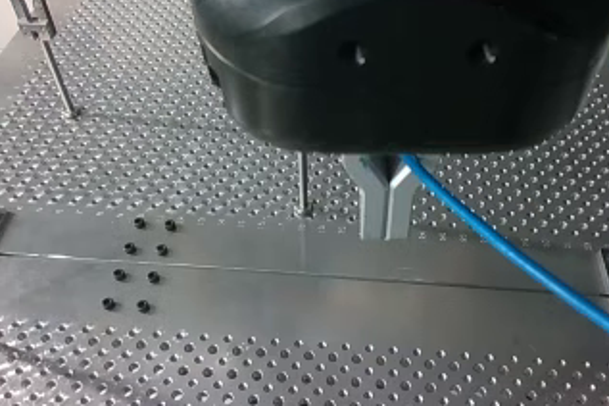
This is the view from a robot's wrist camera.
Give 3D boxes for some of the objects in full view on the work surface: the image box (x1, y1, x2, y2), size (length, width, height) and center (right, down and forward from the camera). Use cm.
- thin metal post: [296, 152, 311, 217], [3.0, 1.3, 5.4], [0.1, -1.5, 58.0] cm

